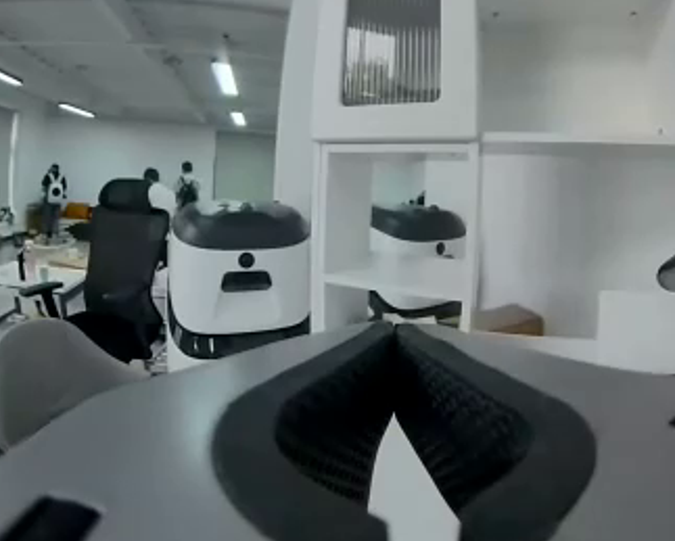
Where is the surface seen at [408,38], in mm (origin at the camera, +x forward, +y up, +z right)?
(412, 375, 110)

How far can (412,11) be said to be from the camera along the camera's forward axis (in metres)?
0.393

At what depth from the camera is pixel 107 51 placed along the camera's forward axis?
101.38 inches

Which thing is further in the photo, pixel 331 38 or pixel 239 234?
pixel 239 234

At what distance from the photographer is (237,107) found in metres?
3.801

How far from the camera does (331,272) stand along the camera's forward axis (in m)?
0.616

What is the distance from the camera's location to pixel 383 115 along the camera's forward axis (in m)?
0.463

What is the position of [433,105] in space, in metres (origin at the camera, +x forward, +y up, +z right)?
(0.420, 0.248, 0.145)

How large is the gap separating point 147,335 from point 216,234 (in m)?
0.724

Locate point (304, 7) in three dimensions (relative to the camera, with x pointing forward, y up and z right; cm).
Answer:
(146.4, 153.7, -26.2)

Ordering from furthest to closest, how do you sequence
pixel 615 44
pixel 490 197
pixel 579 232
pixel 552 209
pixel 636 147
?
pixel 490 197, pixel 552 209, pixel 579 232, pixel 615 44, pixel 636 147

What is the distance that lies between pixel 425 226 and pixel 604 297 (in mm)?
798

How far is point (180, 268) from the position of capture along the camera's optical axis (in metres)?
1.075

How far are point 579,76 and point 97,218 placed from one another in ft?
6.867

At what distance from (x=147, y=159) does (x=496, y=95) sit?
4.997m

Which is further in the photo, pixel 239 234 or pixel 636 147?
pixel 239 234

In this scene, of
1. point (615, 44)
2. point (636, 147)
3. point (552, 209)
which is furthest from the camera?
point (552, 209)

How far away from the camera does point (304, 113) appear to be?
169.4 cm

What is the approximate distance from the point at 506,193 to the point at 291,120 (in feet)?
4.095

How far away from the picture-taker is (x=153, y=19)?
2.073 meters

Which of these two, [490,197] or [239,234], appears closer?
[239,234]

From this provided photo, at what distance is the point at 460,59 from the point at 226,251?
35.57 inches

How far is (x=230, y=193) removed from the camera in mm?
4294
